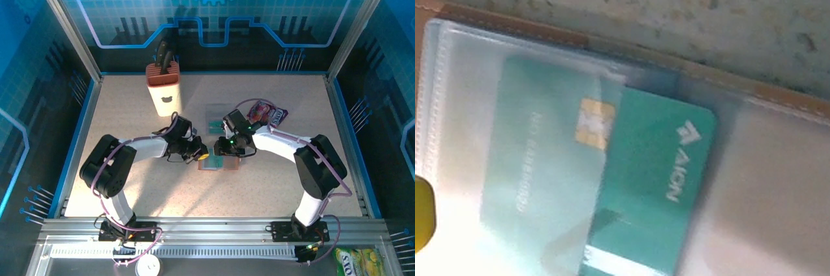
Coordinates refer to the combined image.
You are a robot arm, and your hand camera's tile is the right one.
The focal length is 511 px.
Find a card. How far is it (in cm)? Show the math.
Position in the image: (630, 237)
Edges: (588, 242), (676, 263)
Size in pixels = sqrt((676 - 588)^2 + (263 - 242)^2) = 90 px
Real size ≈ 2.1 cm
Distance = focal length * real size / size in pixels = 511 * 2.1 / 90 = 11.9 cm
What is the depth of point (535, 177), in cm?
12.9
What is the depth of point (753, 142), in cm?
10.6
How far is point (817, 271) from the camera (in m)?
0.105
